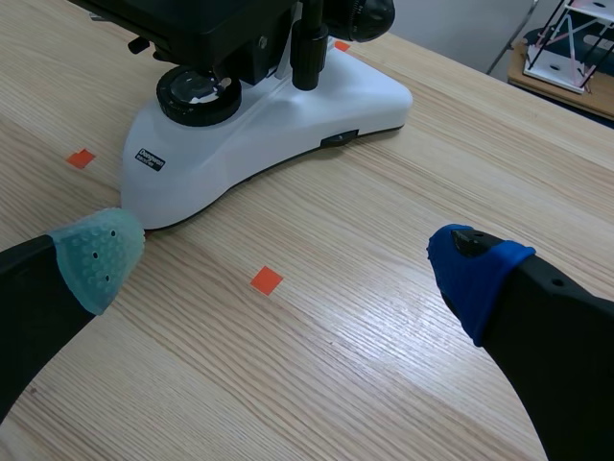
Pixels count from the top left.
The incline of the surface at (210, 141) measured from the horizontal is 32 degrees.
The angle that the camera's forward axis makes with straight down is 31 degrees.
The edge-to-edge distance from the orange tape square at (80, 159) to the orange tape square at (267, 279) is 0.19 m.
